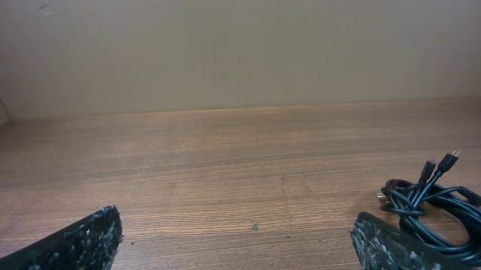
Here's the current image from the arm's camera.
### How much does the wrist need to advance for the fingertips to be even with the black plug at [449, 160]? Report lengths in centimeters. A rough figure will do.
Approx. 17 centimeters.

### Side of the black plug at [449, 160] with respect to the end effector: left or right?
Pretty sure it's right.

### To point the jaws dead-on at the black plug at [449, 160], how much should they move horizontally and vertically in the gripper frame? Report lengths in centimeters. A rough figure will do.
Move the gripper 24 centimeters to the right and 8 centimeters down.

